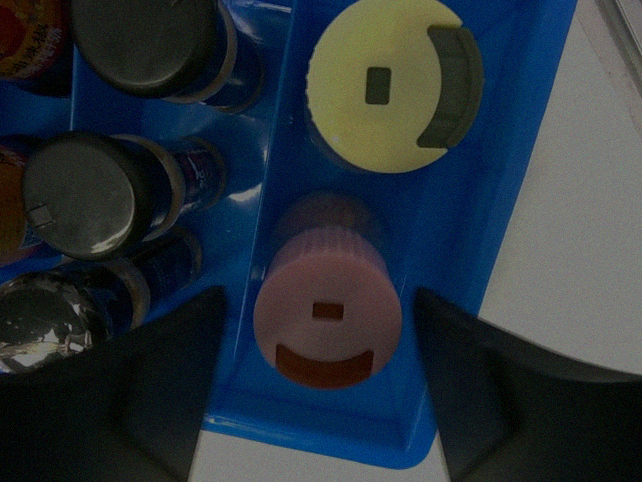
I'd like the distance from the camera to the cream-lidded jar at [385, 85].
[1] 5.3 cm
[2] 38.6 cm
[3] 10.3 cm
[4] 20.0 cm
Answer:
[3] 10.3 cm
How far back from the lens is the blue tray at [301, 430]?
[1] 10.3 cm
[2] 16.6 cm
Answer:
[2] 16.6 cm
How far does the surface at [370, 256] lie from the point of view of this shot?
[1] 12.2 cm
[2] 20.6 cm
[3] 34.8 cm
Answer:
[1] 12.2 cm
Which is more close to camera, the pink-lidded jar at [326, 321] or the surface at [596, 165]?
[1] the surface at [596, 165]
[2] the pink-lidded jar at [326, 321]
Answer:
[2] the pink-lidded jar at [326, 321]
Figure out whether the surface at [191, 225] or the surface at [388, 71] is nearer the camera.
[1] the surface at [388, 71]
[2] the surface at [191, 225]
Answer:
[1] the surface at [388, 71]
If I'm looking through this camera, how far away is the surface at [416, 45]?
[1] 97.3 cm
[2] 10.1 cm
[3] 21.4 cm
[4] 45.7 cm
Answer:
[2] 10.1 cm
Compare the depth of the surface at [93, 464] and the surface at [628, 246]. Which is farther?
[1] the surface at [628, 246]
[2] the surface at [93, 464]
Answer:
[1] the surface at [628, 246]
